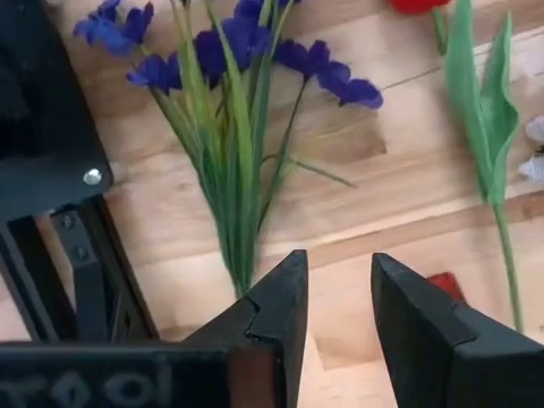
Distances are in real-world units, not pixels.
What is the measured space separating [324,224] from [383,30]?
0.118m

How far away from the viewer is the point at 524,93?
191 millimetres

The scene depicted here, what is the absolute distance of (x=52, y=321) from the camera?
0.255 metres

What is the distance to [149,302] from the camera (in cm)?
26.4

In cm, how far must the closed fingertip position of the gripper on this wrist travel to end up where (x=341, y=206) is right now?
12.0

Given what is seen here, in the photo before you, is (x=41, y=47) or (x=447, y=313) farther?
(x=41, y=47)

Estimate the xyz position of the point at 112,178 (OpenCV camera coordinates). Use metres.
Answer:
(-0.092, -0.015, 0.225)

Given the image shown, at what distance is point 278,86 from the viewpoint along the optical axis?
21.6 cm

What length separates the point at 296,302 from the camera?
7.6cm

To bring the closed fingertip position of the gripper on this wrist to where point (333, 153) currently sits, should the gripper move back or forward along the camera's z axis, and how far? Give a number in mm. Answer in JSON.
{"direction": "forward", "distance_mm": 111}

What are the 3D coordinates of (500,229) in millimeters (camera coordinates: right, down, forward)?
(134, 15, 202)

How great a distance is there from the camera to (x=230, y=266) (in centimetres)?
23.9

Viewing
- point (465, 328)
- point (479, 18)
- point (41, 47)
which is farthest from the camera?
point (41, 47)

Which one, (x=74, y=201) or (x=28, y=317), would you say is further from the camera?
(x=28, y=317)

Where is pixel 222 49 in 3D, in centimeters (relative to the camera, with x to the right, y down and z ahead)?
(-2.5, -7.9, 19.1)

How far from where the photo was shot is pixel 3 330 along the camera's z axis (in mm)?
287

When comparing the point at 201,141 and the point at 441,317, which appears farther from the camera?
the point at 201,141

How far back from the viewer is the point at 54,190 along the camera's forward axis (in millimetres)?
228

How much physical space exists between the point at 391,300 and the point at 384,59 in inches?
6.39

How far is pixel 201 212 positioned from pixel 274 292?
172 mm

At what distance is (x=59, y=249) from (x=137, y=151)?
8.9 centimetres

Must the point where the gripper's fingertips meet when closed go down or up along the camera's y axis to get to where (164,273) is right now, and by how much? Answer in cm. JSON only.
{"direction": "down", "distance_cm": 2.7}

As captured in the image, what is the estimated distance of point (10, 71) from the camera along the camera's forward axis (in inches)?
8.42

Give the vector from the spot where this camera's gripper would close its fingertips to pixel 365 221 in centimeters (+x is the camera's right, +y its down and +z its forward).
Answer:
(3.7, -0.9, 11.6)

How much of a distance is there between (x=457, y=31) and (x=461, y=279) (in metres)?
0.144

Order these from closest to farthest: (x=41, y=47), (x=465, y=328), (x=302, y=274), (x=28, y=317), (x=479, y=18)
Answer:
(x=465, y=328)
(x=302, y=274)
(x=479, y=18)
(x=41, y=47)
(x=28, y=317)

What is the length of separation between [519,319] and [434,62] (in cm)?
16.6
